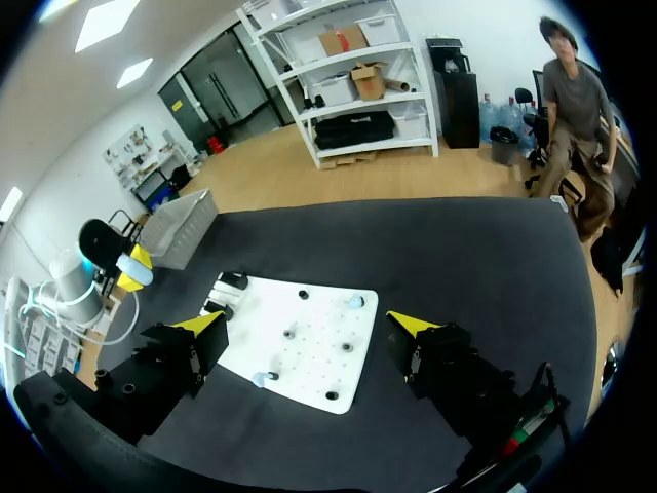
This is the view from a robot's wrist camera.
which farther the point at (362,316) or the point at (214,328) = the point at (362,316)
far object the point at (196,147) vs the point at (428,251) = the point at (196,147)
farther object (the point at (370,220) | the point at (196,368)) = the point at (370,220)
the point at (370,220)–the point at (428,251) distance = 0.12 m
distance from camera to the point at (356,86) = 1.31 m
